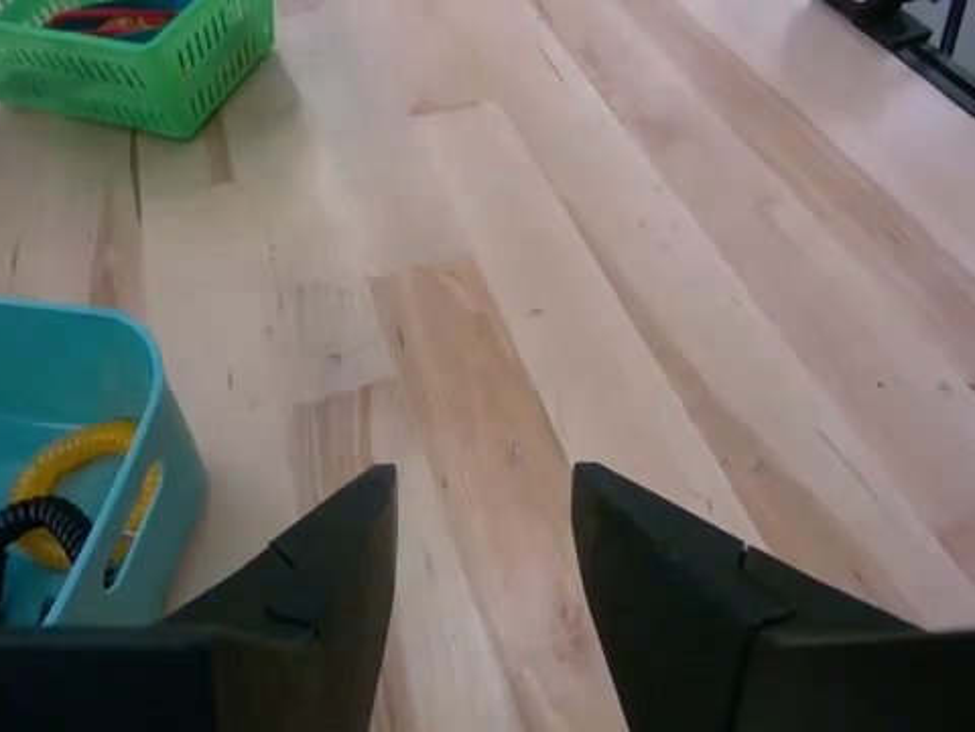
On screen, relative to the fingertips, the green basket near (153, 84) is higher.
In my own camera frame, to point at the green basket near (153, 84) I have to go up.
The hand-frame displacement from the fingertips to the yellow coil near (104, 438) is 4.6 inches to the left, 1.5 inches down and 3.9 inches forward.
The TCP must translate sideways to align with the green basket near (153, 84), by 5.1 inches to the left.
